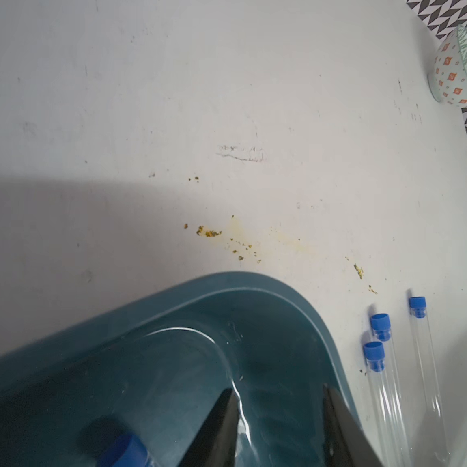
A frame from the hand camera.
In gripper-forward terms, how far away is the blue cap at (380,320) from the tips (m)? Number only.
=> 0.120
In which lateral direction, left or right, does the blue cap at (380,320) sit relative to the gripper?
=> right
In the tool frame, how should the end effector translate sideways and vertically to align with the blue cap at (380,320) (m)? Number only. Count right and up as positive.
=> [0.102, -0.080]
